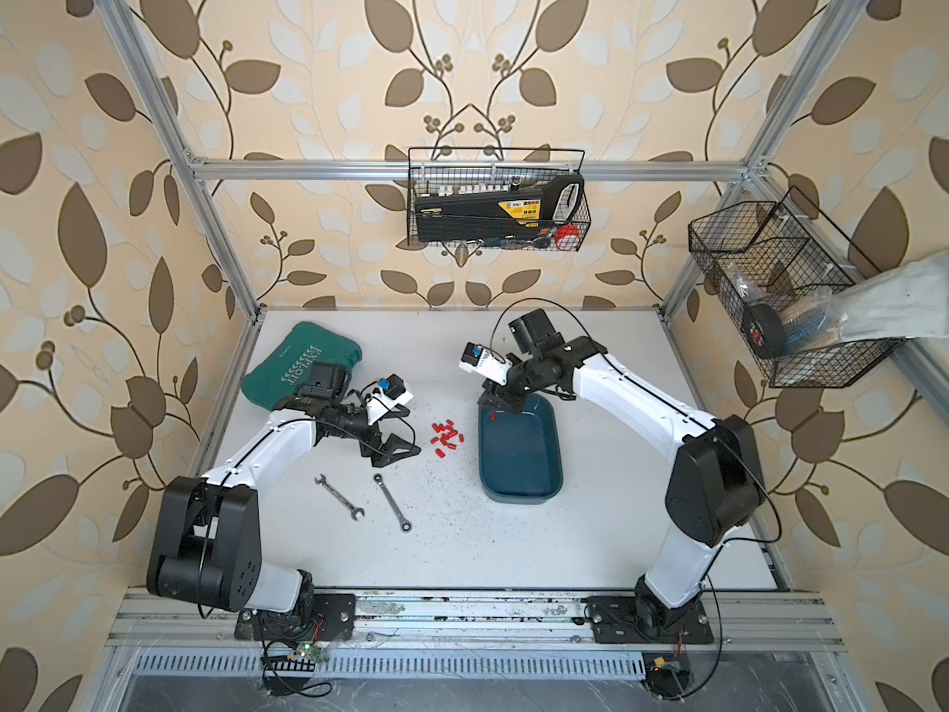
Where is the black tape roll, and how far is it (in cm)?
(764, 330), 67.9 cm
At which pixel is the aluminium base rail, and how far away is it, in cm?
(385, 625), 75.6 cm
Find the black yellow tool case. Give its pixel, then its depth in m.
(524, 212), 0.848 m
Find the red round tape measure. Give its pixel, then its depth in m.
(567, 236), 0.878 m
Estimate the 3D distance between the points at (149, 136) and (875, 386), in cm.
135.2
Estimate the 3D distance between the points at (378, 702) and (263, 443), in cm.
47.7
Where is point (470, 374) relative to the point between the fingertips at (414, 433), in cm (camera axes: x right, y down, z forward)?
10.2, -11.4, -3.4
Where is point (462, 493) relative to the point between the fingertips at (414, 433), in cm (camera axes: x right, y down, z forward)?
9.6, 13.8, 7.5
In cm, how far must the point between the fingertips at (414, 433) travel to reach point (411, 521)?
19.0
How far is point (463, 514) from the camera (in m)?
0.876
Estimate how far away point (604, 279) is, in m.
1.185
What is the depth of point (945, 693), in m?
0.598
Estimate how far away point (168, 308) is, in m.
0.920
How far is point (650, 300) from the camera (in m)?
1.228
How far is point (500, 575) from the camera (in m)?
0.807
